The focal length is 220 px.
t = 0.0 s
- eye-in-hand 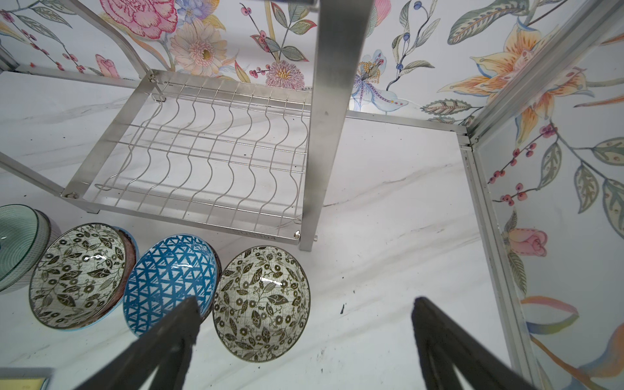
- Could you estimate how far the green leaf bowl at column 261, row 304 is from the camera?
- Somewhere near 303 mm.
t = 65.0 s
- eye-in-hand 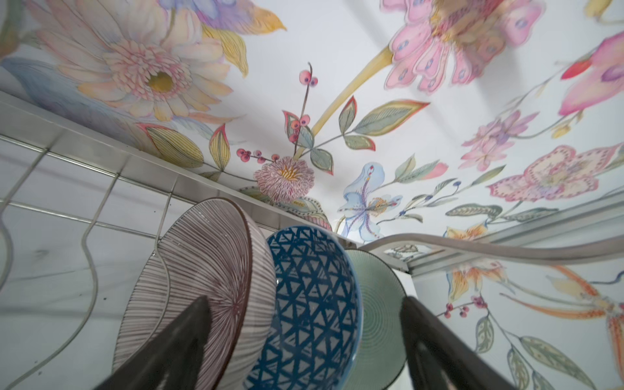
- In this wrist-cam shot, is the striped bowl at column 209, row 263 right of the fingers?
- Nope.
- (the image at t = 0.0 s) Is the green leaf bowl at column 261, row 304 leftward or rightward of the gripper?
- It's left for the green leaf bowl at column 261, row 304.
